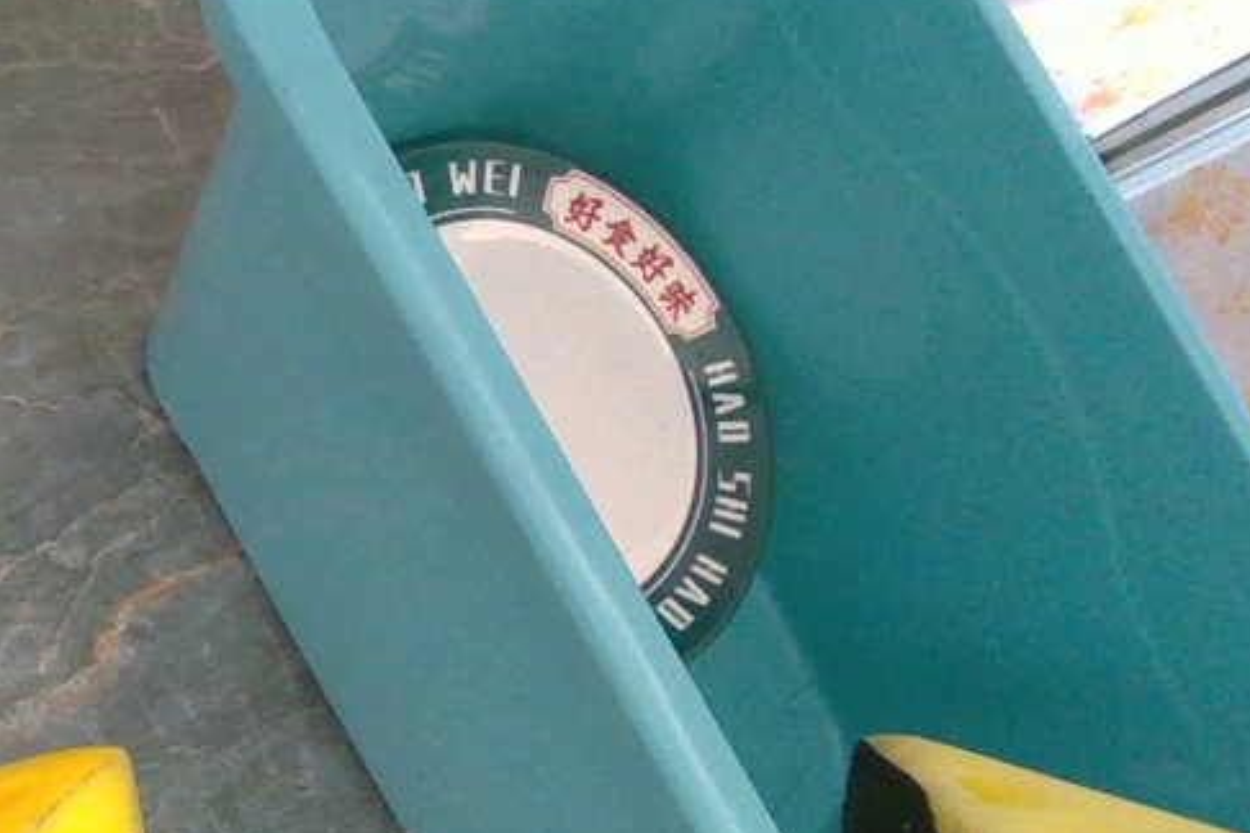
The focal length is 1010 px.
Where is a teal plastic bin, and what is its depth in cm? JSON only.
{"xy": [1035, 559], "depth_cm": 32.3}
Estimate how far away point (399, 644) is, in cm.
24.3
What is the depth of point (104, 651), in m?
0.287
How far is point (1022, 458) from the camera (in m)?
0.315
